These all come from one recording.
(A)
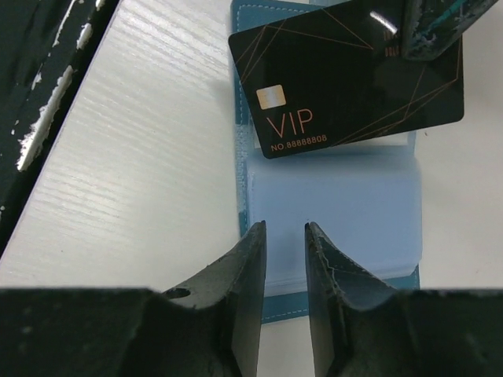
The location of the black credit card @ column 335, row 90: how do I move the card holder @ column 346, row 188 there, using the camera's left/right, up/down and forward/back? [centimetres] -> 1.2 cm to the left / 3.7 cm up / 4.5 cm back
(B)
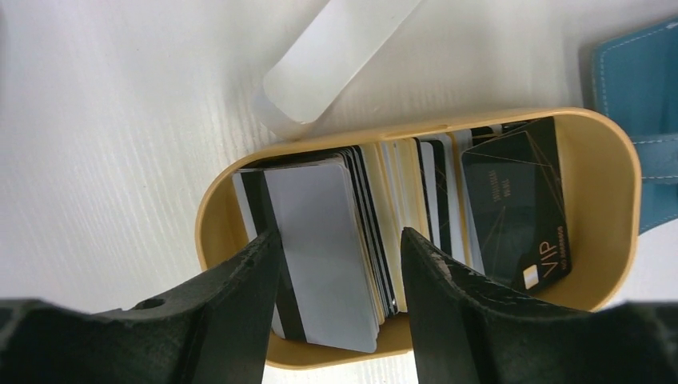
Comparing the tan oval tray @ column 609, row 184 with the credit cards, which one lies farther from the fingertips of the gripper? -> the tan oval tray
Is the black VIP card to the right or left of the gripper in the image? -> right
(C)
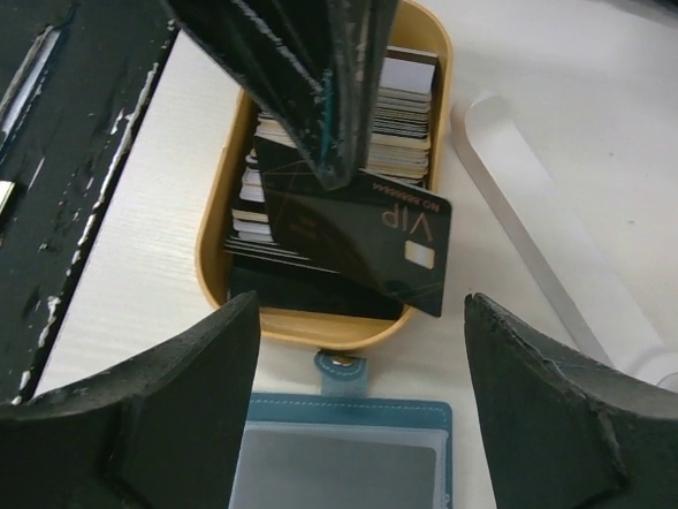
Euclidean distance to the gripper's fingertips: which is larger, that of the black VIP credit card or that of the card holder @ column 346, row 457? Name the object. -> the card holder
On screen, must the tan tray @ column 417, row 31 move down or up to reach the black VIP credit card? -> down
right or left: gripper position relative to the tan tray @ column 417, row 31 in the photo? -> left
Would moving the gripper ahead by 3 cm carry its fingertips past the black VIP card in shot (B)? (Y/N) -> Y
